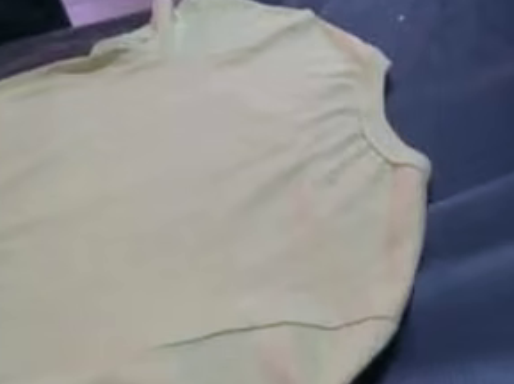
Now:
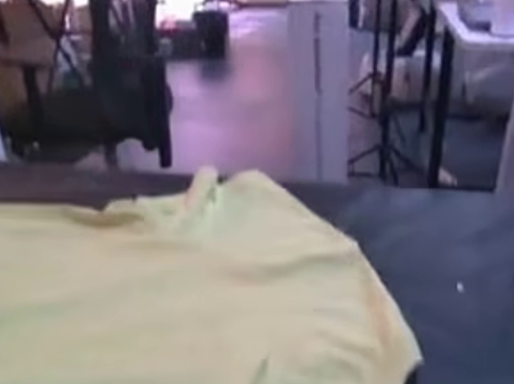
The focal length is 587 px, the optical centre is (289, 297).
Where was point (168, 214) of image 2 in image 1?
[145, 40]
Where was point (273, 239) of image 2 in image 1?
[239, 31]
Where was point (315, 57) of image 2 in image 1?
out of view
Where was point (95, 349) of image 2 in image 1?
[145, 140]
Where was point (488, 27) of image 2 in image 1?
out of view
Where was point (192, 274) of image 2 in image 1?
[189, 74]
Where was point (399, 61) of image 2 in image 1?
out of view
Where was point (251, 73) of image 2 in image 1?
out of view
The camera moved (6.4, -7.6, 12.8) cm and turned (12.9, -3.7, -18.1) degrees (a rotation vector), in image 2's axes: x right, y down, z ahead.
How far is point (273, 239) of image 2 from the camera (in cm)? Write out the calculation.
Same point in image 1: (239, 31)
Lens distortion: small
Corrected for the turn = (239, 31) rotated by (-12.9, 3.7, 18.1) degrees = (338, 179)
Disparity in x = 338 - 273 = 65 px
Pixels from centre = 338 - 289 = 49 px
Depth = (focal length × move right - pixels from centre × move ahead) / disparity = (587 × 6.4 - 49 × 12.8) / 65 = (3756.8 - 627.2) / 65 = 3129.6 / 65 = 48.1 cm
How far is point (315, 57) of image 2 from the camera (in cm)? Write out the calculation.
Same point in image 1: out of view, so can't triangulate
Depth ≈ 110.9 cm
